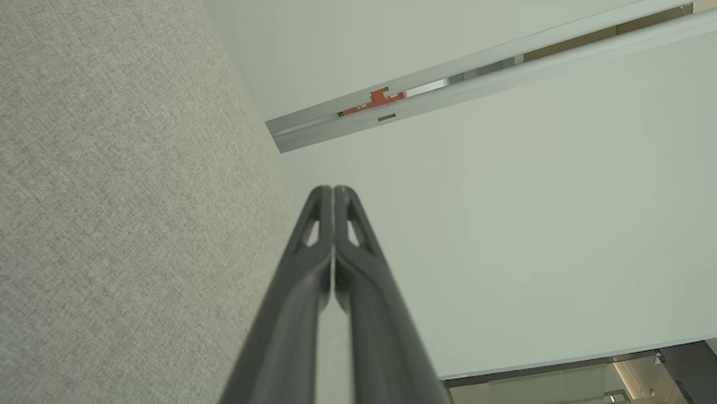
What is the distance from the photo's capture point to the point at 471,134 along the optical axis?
780 millimetres

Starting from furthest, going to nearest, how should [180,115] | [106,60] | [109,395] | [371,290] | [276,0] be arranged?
[276,0], [180,115], [106,60], [109,395], [371,290]

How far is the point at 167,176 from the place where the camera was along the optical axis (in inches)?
9.21

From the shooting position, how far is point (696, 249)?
0.935 metres

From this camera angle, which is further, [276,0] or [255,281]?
[276,0]

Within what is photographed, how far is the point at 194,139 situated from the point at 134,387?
16.6 cm

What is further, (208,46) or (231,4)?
(231,4)

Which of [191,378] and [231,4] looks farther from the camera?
[231,4]

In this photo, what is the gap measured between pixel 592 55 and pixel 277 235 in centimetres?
67.0

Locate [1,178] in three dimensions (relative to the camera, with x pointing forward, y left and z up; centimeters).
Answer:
(13.8, 14.6, 0.9)

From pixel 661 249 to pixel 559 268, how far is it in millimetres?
231

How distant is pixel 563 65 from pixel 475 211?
1.117 ft

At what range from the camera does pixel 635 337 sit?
44.24 inches

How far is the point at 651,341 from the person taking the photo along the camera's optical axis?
1.121 m

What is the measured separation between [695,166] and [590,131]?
25.6cm

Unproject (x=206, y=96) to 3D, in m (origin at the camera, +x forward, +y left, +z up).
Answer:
(0.302, 0.127, 0.088)

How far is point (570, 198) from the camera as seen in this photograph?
86.7 centimetres

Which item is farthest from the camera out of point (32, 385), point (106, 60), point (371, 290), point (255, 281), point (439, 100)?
point (439, 100)

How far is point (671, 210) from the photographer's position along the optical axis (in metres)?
0.891

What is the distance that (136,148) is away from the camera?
0.696 feet

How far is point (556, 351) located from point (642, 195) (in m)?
0.518

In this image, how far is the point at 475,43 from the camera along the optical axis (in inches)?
26.91

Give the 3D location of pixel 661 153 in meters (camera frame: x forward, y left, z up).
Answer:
(0.812, -0.615, 0.100)
